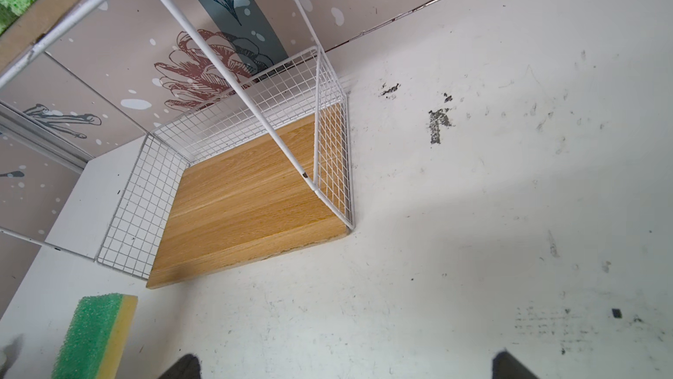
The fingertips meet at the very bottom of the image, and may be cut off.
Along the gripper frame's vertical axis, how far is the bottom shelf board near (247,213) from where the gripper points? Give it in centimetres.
down 9.3 centimetres

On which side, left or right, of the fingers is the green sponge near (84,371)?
left

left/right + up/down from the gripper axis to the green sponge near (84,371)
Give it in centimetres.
left 22.1 centimetres, down 14.8 centimetres

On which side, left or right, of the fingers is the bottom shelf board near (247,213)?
left

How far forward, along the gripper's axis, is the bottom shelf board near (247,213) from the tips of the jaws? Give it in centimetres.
26.2 centimetres

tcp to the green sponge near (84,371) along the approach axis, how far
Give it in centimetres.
10.2 centimetres

